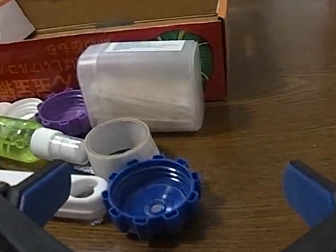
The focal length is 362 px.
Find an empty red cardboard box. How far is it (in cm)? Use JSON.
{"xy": [23, 69], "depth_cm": 30.3}
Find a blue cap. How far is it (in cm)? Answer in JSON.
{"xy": [152, 198], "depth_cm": 19.3}
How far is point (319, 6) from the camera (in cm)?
49.6
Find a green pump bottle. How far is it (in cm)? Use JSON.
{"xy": [4, 132], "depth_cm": 24.3}
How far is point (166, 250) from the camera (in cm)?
17.3
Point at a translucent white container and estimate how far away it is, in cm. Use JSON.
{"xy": [144, 83], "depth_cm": 24.1}
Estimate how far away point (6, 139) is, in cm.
24.0
